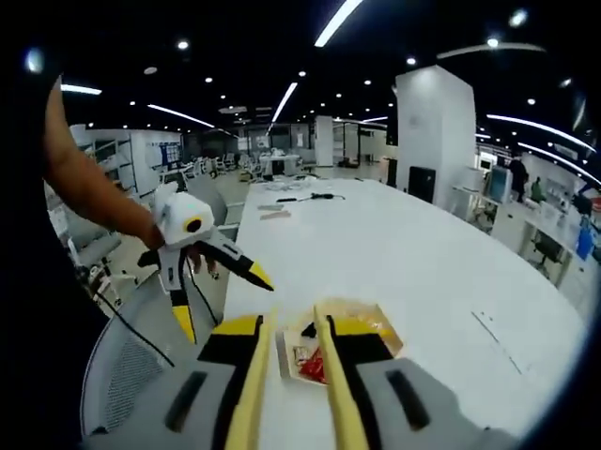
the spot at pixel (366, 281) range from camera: 481 millimeters
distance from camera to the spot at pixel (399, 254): 590 millimeters
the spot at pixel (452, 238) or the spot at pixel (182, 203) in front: The spot at pixel (182, 203)
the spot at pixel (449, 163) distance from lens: 2049 millimeters
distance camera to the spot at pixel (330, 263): 565 millimeters
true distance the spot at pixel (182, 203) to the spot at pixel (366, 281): 452 millimeters
